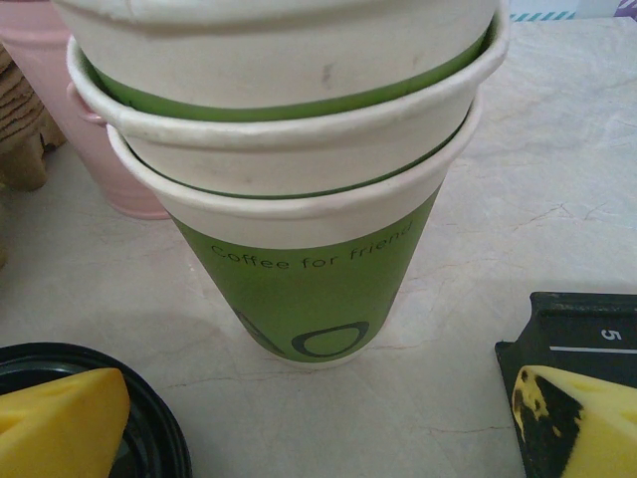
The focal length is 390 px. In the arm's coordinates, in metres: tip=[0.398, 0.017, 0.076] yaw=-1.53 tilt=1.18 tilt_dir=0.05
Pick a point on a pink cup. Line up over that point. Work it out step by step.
Pink cup: at (34, 35)
Going straight down, the gripper lands at: (326, 454)
Error right in the image ≈ -0.104 m
Error up in the image ≈ 0.118 m
Image right, in the arm's axes = (cos(yaw), sin(yaw)) = (cos(-1.53), sin(-1.53)) = (0.041, -0.999)
Image up, in the arm's axes = (-sin(yaw), cos(yaw)) = (0.999, 0.041)
Move = error right × image right + error up × image up = -0.104 × (0.041, -0.999) + 0.118 × (0.999, 0.041) = (0.114, 0.109) m
New position = tip + move = (0.398, 0.017) + (0.114, 0.109) = (0.512, 0.126) m
Length of the move = √(0.114² + 0.109²) = 0.158 m
Lined up before moving (within 0.02 m)? 0.158 ≥ 0.02, so no
